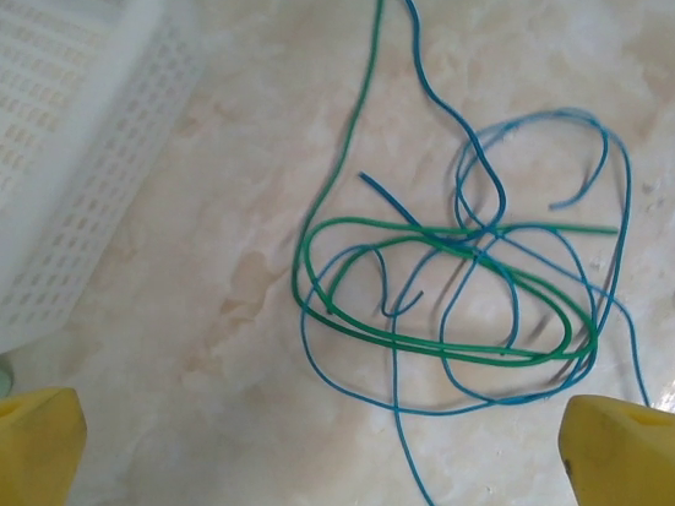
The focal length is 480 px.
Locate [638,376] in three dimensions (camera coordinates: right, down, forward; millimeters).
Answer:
(137, 56, 225)

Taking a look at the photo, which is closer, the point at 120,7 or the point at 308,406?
the point at 308,406

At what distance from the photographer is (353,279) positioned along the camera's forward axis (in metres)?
0.26

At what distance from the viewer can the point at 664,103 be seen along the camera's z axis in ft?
0.80

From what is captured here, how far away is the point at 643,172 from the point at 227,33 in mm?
248

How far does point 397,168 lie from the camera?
26.2cm

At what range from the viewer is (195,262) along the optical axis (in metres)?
0.27

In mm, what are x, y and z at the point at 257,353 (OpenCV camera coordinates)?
(-42, 53, 256)

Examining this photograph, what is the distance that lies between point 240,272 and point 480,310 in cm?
12.8

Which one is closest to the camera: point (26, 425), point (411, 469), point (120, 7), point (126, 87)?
point (26, 425)

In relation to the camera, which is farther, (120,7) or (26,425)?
(120,7)

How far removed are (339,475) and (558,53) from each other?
0.811ft

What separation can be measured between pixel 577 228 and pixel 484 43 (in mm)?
114

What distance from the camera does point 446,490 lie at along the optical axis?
0.23 m

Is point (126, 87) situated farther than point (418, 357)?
No

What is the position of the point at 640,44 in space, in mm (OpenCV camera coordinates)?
(158, -109, 253)

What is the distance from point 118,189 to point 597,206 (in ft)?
0.81

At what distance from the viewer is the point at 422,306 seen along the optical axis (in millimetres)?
247

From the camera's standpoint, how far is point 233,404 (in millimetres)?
253

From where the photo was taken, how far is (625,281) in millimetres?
233

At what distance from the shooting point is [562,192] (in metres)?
0.25

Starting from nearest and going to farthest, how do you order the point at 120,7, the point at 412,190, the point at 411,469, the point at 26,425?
1. the point at 26,425
2. the point at 411,469
3. the point at 412,190
4. the point at 120,7

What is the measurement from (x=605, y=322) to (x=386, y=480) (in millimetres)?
128
